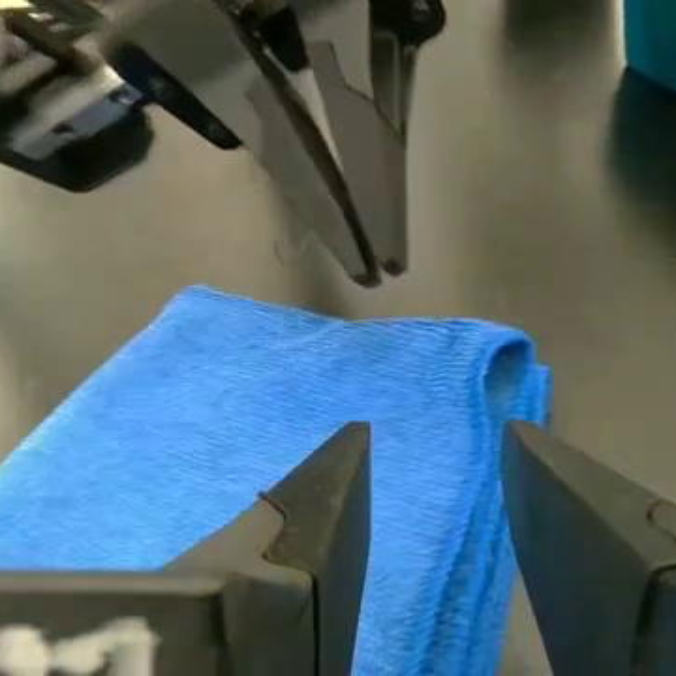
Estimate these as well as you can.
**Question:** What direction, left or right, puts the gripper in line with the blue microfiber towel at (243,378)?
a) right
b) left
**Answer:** b

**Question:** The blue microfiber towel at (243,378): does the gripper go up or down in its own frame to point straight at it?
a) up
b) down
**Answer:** b

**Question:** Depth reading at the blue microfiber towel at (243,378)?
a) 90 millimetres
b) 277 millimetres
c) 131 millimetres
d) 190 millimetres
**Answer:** d

